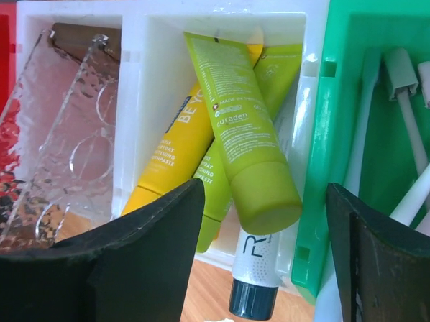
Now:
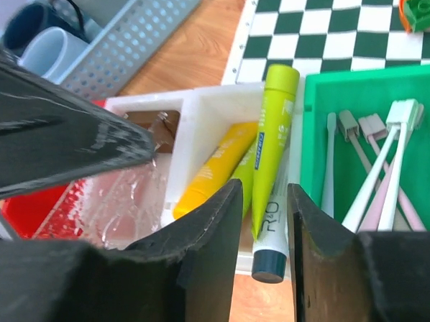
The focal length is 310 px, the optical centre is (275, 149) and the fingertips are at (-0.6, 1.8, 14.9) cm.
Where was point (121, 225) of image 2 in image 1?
[59, 212]
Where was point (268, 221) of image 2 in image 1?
[254, 238]
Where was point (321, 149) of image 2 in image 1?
[346, 116]
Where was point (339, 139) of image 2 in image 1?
[380, 96]
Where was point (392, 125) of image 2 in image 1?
out of view
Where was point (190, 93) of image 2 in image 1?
[132, 6]
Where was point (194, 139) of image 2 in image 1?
[145, 93]
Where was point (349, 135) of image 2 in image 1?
[399, 94]
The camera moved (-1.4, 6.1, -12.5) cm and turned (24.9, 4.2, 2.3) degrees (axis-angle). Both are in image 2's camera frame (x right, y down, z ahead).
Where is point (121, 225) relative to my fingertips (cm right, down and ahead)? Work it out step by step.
Same point in image 1: (59, 212)
Lens distortion: small
With the camera's turn undone = (59, 212) rotated by (-24.9, -4.2, -2.3) degrees = (-28, 402)
Shift in y = 402 - 225 = 177 px
Pixels from centre = 402 - 149 = 253 px
Depth = (focal length * move down - pixels from centre * move ahead) / shift = (310 * 6.1 - 253 * (-12.5)) / 177 = (1891 - (-3162.5)) / 177 = 5053.5 / 177 = 28.6 cm
Right of the camera = (x - centre x) * depth / focal length = (121 - 275) * 28.6 / 310 = -14.2 cm
Down from the camera = (y - centre y) * depth / focal length = (225 - 149) * 28.6 / 310 = 7.0 cm
Offset = (right, down, depth) - fingertips = (-14.2, 7.0, 28.6) - (-0.6, 1.8, 14.9) = (-13.6, 5.2, 13.7) cm
Between the fingers? no
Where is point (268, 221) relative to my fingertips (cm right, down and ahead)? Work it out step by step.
Same point in image 1: (254, 238)
Lens distortion: small
With the camera's turn undone = (254, 238) rotated by (-24.9, -4.2, -2.3) degrees = (230, 421)
Shift in y = 421 - 221 = 200 px
Pixels from centre = 421 - 149 = 272 px
Depth = (focal length * move down - pixels from centre * move ahead) / shift = (310 * 6.1 - 272 * (-12.5)) / 200 = (1891 - (-3400)) / 200 = 5291 / 200 = 26.5 cm
Right of the camera = (x - centre x) * depth / focal length = (268 - 275) * 26.5 / 310 = -0.6 cm
Down from the camera = (y - centre y) * depth / focal length = (221 - 149) * 26.5 / 310 = 6.2 cm
Offset = (right, down, depth) - fingertips = (-0.6, 6.2, 26.5) - (-0.6, 1.8, 14.9) = (0.0, 4.4, 11.6) cm
Between the fingers? no
